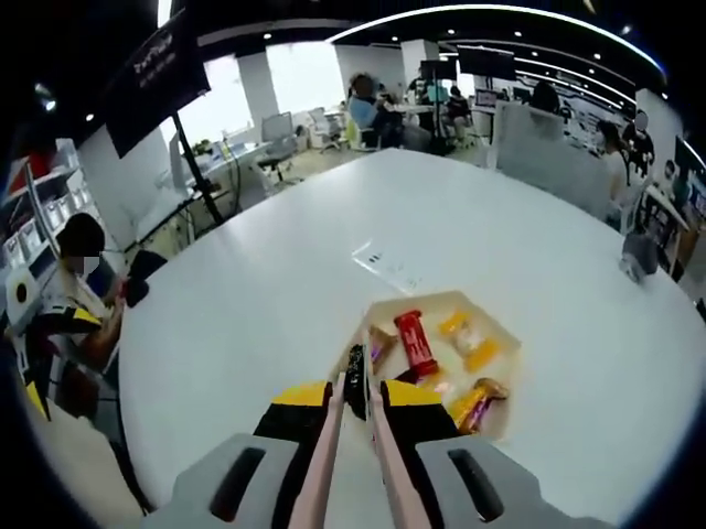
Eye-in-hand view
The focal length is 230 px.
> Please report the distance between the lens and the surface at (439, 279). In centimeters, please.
Its depth is about 35.0 cm.
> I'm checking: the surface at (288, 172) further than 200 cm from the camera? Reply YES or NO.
YES.
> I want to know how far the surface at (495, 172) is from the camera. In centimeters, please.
65.3 cm.
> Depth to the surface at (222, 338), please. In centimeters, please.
It's 32.1 cm away.
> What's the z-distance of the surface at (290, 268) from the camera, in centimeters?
I'd estimate 42.1 cm.
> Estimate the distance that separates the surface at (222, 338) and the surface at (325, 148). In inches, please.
About 176.4 in apart.
